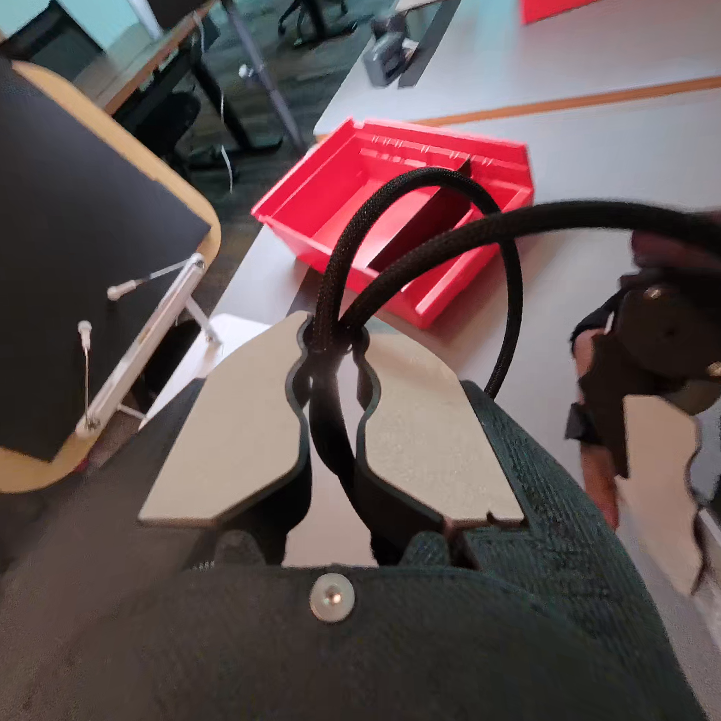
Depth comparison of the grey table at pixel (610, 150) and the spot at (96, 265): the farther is the grey table at pixel (610, 150).
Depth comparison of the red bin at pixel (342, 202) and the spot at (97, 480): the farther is the red bin at pixel (342, 202).
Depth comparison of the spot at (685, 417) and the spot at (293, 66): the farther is the spot at (293, 66).
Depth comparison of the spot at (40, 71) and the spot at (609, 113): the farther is the spot at (609, 113).
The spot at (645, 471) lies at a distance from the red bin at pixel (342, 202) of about 21.4 in.
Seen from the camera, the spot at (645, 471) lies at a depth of 7.5 in.
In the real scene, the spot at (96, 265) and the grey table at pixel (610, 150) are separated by 24.1 in, point to point.
